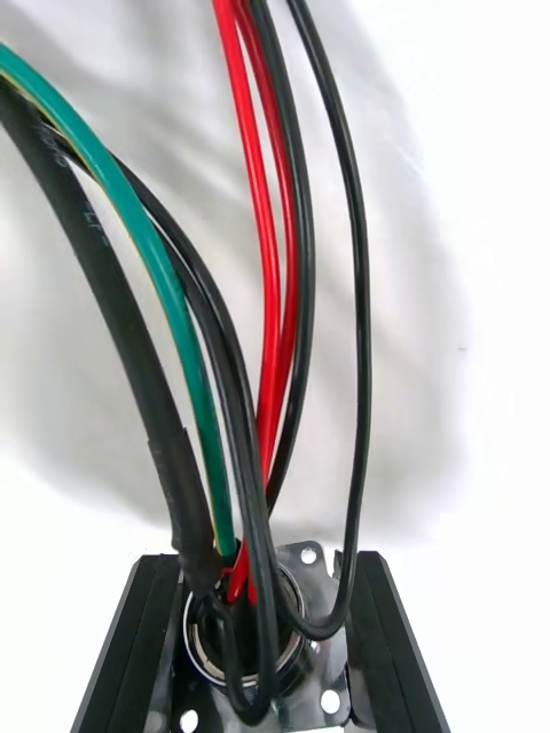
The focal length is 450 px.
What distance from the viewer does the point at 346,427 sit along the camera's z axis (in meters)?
0.092

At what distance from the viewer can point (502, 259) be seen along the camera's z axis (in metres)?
0.076

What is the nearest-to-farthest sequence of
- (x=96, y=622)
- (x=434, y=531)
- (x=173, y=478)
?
(x=173, y=478)
(x=434, y=531)
(x=96, y=622)

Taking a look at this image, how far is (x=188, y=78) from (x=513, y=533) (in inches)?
4.30

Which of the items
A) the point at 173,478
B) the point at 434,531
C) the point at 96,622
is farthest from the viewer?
the point at 96,622

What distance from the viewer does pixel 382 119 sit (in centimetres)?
7.0

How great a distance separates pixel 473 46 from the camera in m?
0.065

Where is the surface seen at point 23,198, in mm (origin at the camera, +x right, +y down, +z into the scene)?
(-45, -30, 81)

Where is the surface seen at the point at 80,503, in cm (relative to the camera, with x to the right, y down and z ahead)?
(-4.5, 3.3, 10.6)

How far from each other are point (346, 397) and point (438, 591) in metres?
0.056

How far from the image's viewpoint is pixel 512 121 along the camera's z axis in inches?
2.68

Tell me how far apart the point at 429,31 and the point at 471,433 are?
0.230 feet

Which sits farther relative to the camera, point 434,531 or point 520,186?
point 434,531

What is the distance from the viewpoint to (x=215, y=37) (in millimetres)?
68

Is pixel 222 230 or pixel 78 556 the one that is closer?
pixel 222 230

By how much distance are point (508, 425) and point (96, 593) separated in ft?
0.358

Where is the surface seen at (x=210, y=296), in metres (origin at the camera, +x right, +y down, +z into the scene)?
(-0.009, -0.010, 0.065)

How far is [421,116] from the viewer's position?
0.069m

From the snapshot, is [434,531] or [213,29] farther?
[434,531]

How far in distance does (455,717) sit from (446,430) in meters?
0.090

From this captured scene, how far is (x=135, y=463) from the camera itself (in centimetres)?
10.1

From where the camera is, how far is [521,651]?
10.9 cm

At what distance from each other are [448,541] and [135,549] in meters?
0.074
